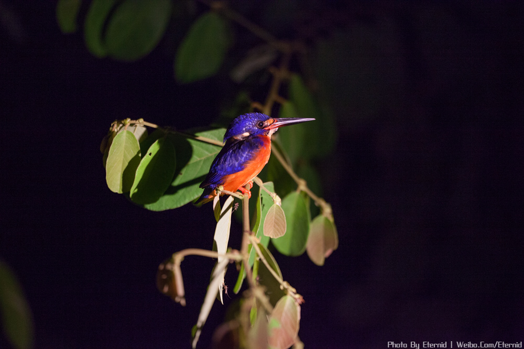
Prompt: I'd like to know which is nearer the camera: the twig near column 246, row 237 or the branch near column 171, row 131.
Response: the twig

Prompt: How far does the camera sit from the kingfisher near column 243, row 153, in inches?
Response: 15.3 inches

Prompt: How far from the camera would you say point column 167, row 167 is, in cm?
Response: 41.6 centimetres

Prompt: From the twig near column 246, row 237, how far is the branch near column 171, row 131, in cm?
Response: 14.6 centimetres

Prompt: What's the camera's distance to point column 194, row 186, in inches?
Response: 17.2 inches

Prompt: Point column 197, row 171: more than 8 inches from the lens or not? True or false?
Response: true

